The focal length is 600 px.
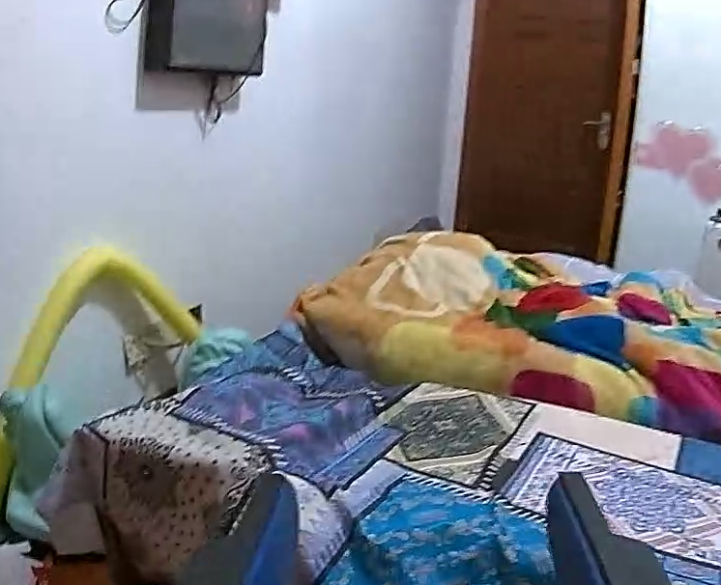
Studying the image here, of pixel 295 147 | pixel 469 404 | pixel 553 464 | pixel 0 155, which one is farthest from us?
pixel 295 147

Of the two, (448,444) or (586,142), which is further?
(586,142)

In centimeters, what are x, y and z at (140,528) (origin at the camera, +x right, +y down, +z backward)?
(-27.7, 28.2, -65.3)

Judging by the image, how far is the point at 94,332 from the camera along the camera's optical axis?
1354 mm

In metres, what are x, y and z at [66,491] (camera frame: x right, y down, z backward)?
(-0.393, 0.251, -0.679)

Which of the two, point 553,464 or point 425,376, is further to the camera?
point 425,376

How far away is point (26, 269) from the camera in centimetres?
115.5

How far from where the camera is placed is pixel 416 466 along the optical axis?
68.3 cm

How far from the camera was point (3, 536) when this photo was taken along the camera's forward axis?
1.014 metres

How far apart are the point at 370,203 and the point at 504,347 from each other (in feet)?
5.878

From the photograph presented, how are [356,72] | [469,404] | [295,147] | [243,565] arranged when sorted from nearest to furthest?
[243,565], [469,404], [295,147], [356,72]

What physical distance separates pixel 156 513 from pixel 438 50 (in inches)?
113.22

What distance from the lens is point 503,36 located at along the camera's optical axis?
118.78 inches

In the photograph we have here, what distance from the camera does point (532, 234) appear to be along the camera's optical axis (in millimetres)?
3186

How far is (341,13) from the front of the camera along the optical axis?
2.084 meters

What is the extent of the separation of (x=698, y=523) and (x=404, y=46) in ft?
8.264

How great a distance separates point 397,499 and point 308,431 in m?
0.139

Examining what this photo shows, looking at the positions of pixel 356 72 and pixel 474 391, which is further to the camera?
pixel 356 72

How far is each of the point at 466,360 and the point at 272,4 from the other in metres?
1.372

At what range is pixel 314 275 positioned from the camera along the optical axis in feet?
7.629

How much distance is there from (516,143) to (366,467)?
279.0cm

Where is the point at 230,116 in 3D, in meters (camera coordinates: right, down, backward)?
(-0.392, -0.526, -1.688)

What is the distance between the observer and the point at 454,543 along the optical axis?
557 mm
